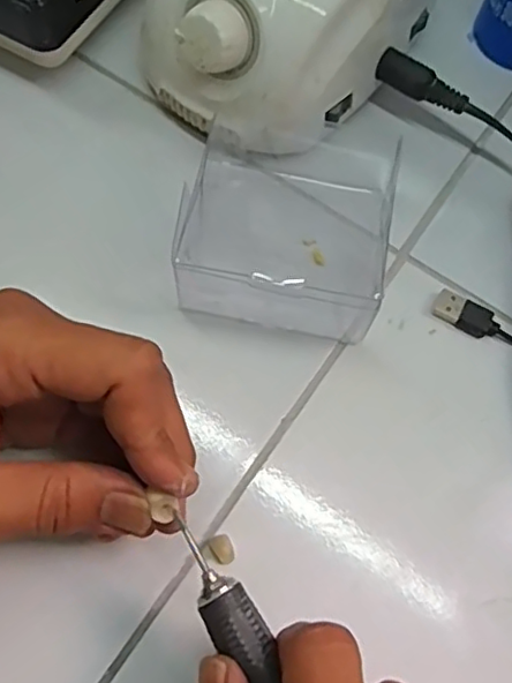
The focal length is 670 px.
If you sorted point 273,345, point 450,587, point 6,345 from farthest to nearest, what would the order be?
point 273,345 > point 450,587 > point 6,345

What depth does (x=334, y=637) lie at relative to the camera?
0.651 feet

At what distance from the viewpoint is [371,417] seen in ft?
0.937

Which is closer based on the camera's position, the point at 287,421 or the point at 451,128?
the point at 287,421

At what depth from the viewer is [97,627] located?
0.250 metres

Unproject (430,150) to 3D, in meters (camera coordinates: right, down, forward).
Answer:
(0.089, -0.097, 0.332)

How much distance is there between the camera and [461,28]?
36.6 cm

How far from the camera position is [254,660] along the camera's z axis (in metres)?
0.211

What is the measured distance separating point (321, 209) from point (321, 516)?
0.142 meters

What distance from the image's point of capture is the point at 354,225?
31.7 cm

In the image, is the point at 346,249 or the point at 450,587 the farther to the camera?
the point at 346,249

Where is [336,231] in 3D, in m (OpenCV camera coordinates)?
(0.038, -0.052, 0.315)

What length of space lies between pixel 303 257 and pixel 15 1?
0.168 m

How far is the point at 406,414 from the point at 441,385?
20 millimetres

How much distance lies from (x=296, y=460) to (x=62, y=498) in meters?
0.099

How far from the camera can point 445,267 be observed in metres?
0.308

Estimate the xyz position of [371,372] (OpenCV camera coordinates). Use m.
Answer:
(0.051, 0.013, 0.292)

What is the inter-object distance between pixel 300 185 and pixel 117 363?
0.156 meters

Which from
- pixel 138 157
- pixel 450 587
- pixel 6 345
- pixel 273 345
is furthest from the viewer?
pixel 138 157

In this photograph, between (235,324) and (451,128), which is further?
(451,128)

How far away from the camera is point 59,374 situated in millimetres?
204

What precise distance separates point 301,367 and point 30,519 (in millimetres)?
126

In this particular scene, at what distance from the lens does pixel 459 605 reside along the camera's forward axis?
0.257 metres
